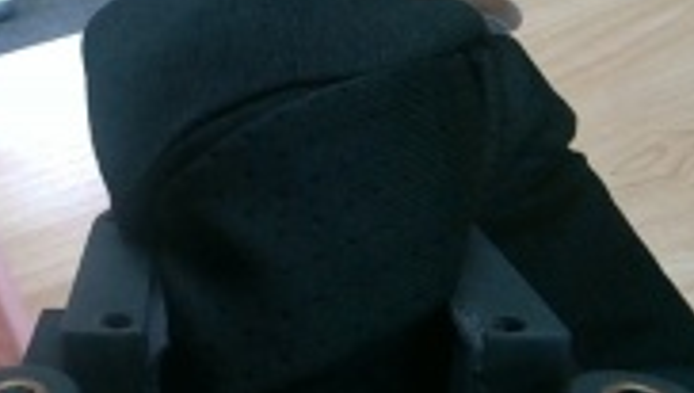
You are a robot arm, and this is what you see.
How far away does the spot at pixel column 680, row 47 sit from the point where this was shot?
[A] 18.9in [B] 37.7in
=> A
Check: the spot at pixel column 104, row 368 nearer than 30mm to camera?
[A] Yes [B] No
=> B
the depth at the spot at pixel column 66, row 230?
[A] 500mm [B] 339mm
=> B
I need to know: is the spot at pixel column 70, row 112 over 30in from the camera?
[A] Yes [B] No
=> B
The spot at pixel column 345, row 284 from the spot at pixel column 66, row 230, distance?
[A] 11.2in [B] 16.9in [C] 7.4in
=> A
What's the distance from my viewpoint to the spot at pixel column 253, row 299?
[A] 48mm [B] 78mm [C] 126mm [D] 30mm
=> B
